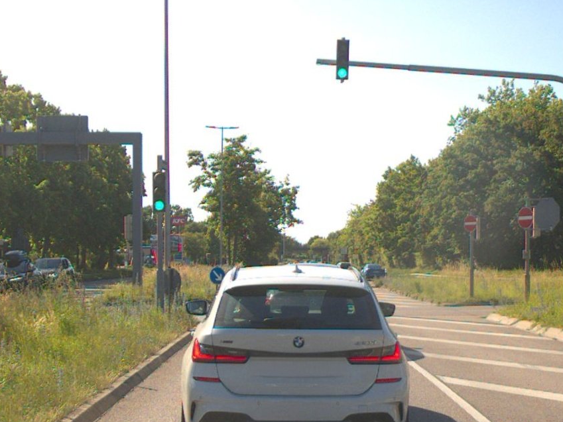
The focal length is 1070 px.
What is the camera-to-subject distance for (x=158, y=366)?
15.0 metres

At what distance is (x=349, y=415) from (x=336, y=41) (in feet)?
52.7

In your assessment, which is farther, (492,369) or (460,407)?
(492,369)

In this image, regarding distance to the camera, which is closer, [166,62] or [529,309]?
[529,309]

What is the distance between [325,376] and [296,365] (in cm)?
24

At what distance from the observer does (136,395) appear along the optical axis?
39.3 ft

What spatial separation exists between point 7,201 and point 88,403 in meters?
63.3

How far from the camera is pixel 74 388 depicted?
10345 mm

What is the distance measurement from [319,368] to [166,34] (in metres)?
36.7

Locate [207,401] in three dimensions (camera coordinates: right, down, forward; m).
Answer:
(-0.53, 1.29, 7.57)

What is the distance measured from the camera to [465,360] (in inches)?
659

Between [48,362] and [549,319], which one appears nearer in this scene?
[48,362]

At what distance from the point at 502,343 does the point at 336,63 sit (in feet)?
22.7

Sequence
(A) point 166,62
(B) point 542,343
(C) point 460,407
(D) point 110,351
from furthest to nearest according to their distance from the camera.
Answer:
(A) point 166,62, (B) point 542,343, (D) point 110,351, (C) point 460,407

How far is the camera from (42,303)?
62.6ft

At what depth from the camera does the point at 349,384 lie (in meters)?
7.65

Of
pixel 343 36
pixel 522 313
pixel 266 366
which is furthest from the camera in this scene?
pixel 522 313

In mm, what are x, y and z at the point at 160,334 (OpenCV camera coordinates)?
(-2055, 2012, 18254)

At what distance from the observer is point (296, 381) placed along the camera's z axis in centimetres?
764

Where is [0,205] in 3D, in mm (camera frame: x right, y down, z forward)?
(-18630, -331, 71578)

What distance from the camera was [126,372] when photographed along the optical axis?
13366 millimetres

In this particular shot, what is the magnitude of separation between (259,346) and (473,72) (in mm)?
16753

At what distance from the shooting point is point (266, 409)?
751 centimetres
